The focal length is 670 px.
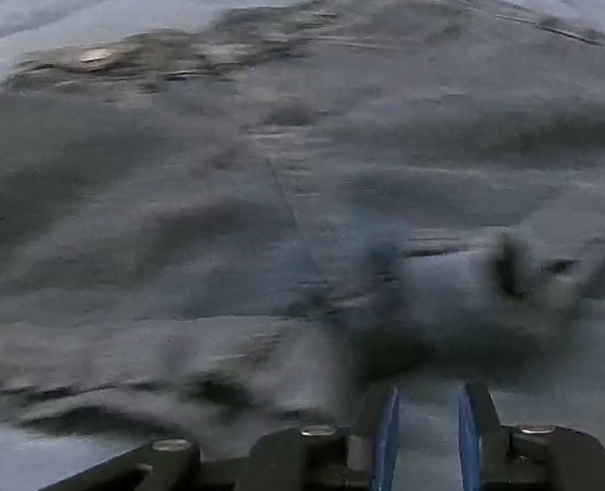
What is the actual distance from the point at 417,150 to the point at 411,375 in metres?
0.14

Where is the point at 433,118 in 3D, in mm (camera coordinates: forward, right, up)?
(346, 68, 67)

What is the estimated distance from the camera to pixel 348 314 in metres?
0.24

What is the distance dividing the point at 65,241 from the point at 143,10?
1.206 ft

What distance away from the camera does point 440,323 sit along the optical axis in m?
0.23

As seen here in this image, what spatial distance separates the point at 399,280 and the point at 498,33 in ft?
0.85

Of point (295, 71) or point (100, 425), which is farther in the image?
point (295, 71)

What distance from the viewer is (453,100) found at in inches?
14.12

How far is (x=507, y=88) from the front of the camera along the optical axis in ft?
1.22

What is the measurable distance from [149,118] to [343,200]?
0.434 ft

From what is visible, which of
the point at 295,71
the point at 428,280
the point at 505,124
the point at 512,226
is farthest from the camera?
the point at 295,71

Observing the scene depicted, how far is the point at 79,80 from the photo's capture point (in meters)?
0.42

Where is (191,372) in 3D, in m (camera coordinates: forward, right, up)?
(0.227, -0.039, -0.043)

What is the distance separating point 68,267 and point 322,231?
11.7cm

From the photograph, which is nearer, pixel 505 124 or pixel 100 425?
pixel 100 425

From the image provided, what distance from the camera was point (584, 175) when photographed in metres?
0.31

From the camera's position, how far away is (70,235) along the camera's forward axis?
30.4 cm

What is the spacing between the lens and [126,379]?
0.24 metres

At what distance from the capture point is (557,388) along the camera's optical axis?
0.22m

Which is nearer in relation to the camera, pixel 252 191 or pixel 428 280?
pixel 428 280

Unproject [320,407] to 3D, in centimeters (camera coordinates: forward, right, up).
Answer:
(21.4, 0.5, -5.2)

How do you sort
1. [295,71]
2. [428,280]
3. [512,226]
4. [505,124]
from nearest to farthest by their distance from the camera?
[428,280] → [512,226] → [505,124] → [295,71]

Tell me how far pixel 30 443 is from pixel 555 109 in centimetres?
29.9
